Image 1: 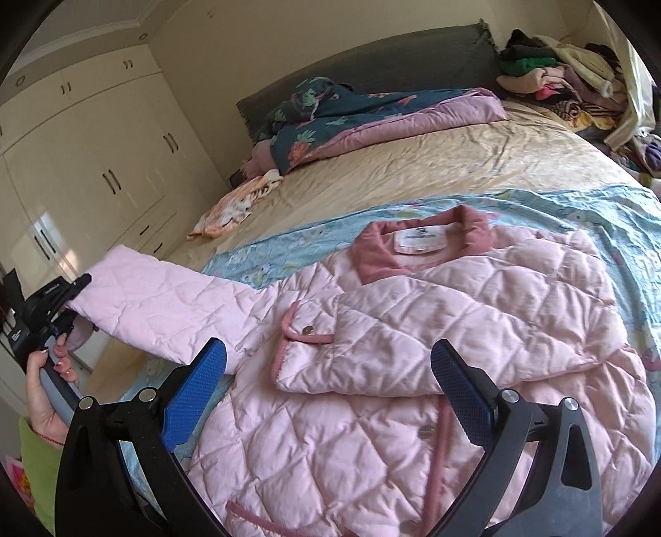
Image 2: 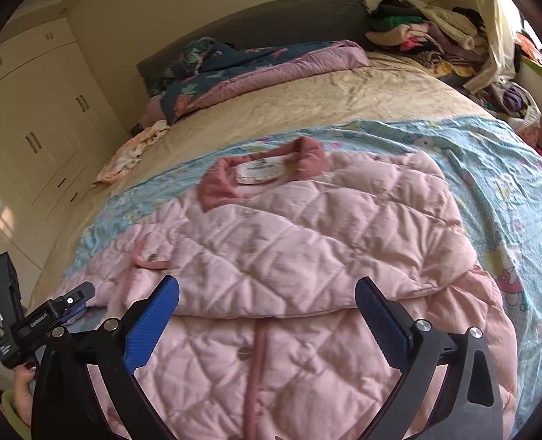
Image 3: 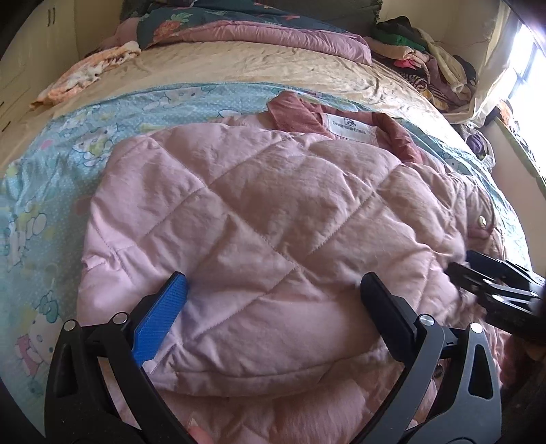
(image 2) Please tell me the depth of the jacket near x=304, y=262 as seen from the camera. 20.0 cm
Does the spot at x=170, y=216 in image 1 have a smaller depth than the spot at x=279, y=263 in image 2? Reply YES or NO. NO
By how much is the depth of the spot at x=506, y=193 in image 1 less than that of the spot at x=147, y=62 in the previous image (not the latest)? 102.2 cm
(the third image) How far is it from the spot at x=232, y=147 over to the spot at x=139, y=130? 20.4 cm
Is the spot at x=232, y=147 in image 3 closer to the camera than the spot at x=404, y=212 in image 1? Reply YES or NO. YES
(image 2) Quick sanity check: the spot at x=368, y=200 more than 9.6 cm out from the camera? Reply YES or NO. YES
